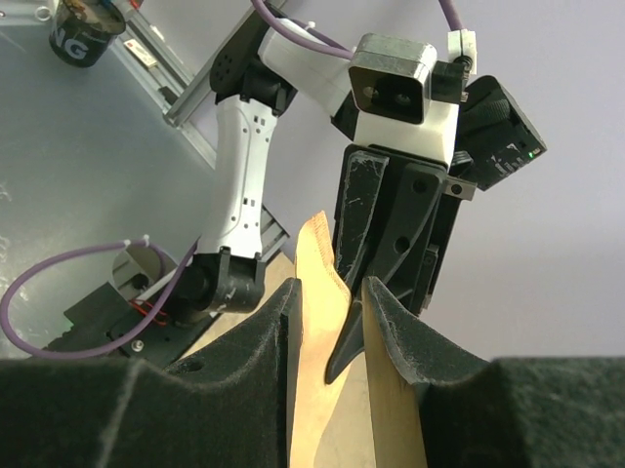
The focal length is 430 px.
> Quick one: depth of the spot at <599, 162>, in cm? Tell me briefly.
The camera is 57.8 centimeters from the spot at <599, 162>.
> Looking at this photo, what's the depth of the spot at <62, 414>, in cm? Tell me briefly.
Close to 3.2 centimeters.
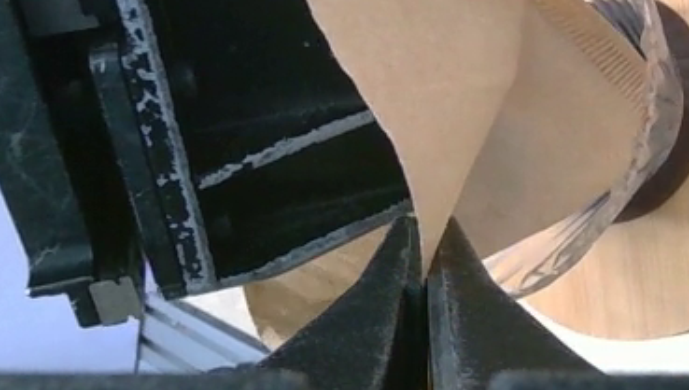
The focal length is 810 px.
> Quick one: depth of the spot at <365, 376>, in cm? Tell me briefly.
The camera is 7.9 centimeters from the spot at <365, 376>.
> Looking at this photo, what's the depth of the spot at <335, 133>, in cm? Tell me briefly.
Close to 15.0 centimeters.
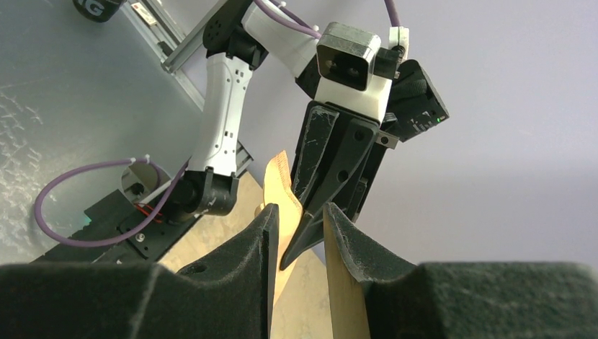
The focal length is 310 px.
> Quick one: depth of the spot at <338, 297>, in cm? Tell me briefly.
The camera is 8.4 centimeters from the spot at <338, 297>.
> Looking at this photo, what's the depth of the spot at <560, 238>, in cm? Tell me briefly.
Close to 67.4 centimeters.
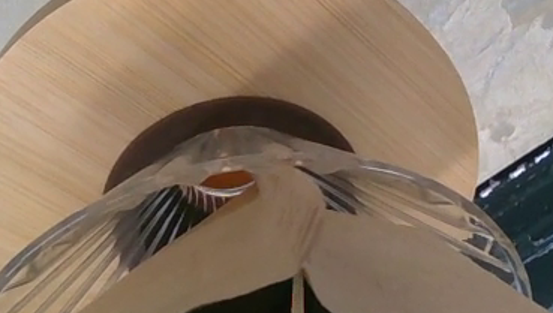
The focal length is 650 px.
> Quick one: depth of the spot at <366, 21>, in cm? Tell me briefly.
The camera is 12.9 centimeters from the spot at <366, 21>.
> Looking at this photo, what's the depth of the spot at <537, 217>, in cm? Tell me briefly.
Close to 36.2 centimeters.
